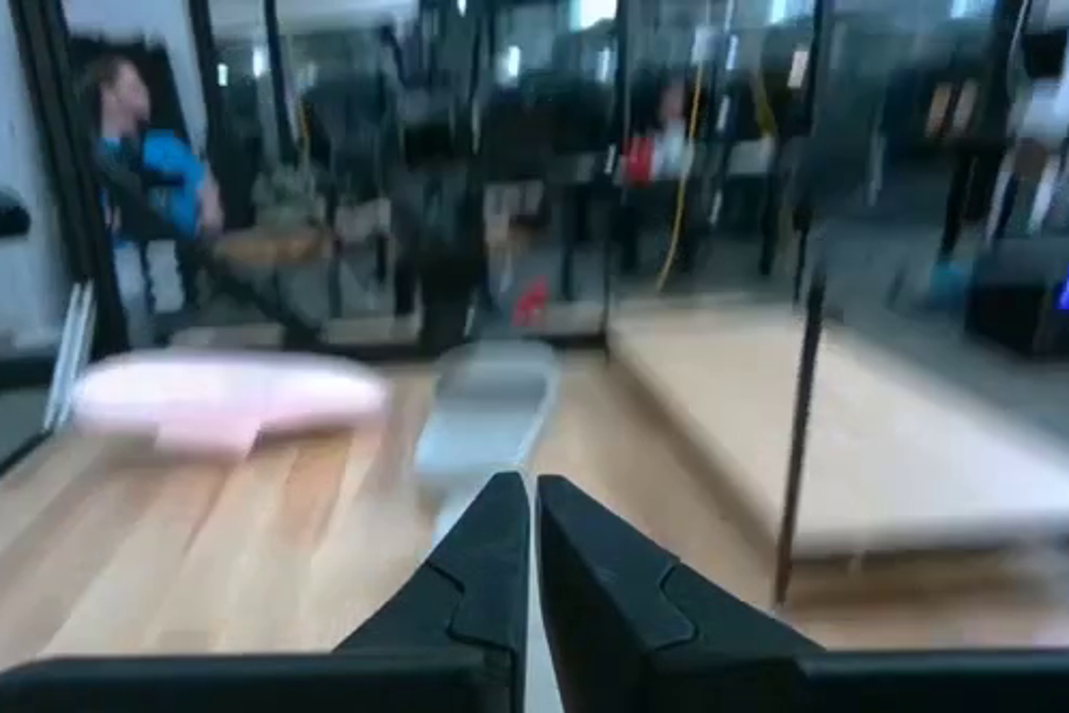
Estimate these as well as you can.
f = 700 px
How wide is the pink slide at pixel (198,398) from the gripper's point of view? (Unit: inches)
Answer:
3.4 in.
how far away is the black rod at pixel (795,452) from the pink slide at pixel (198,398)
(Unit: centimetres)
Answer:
42.3 cm.
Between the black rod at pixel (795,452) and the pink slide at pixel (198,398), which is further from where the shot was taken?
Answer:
The pink slide.
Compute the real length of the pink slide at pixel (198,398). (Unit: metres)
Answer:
0.242 m.
